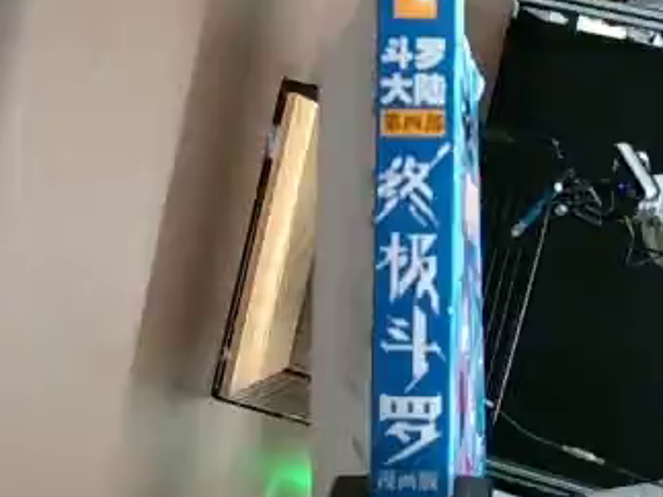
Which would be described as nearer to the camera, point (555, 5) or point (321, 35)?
point (321, 35)

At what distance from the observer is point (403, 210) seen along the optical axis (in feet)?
0.45

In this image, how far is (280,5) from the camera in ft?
2.23

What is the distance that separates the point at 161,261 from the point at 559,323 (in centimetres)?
148.2

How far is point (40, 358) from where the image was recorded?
497 mm

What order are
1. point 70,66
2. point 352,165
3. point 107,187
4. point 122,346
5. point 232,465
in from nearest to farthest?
point 352,165
point 70,66
point 107,187
point 122,346
point 232,465

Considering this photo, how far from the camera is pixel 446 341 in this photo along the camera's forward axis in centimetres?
13.4

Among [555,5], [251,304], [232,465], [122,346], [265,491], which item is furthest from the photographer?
[555,5]

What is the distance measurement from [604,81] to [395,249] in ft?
6.06

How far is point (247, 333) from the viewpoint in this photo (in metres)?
0.76

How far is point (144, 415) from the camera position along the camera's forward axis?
2.098ft

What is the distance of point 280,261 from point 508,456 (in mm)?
1420

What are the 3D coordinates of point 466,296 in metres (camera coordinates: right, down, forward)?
(0.029, 0.010, 0.168)

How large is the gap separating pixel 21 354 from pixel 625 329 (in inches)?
64.90

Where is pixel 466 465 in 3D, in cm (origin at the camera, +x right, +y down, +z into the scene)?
(2.8, 4.4, 15.9)

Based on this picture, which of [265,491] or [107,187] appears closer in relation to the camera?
[107,187]

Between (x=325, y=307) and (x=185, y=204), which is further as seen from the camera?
(x=185, y=204)

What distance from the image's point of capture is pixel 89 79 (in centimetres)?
47.5

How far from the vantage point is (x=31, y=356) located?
0.49 metres

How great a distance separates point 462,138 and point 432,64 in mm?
14

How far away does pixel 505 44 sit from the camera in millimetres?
1880

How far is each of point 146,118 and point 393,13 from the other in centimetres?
42.4

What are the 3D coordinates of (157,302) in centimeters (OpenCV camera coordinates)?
(-12.6, 4.0, 61.3)
